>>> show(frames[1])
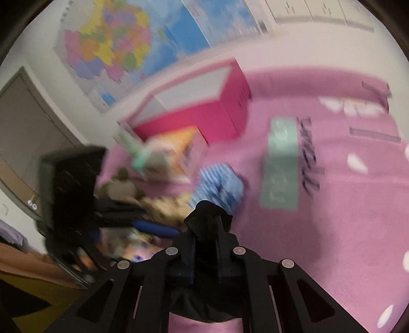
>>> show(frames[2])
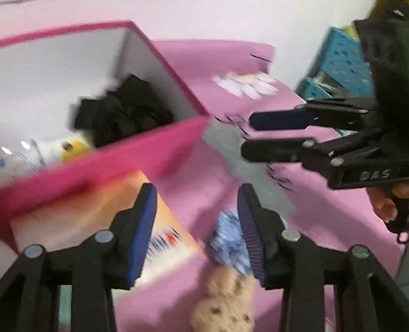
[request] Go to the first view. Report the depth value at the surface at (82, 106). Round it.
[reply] That's 28 inches.
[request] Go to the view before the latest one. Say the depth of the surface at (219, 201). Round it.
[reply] About 7 inches.
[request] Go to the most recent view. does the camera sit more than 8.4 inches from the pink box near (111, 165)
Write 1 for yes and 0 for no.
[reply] 0
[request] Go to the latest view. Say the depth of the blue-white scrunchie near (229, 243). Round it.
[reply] Roughly 9 inches from the viewpoint.
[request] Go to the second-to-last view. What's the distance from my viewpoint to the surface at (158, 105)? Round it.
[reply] I'd estimate 18 inches.
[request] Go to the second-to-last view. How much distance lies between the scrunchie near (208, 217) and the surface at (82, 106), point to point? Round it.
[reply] 45 inches or so.
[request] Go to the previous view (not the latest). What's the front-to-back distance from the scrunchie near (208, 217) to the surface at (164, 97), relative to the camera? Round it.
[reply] Something like 12 inches.
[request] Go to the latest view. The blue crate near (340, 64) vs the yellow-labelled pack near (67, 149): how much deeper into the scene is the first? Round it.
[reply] Looks like 18 inches.
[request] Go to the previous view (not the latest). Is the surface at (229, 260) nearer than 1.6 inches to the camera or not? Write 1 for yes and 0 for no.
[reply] 0
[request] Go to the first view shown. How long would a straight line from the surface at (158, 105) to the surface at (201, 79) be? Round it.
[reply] My estimate is 7 inches.
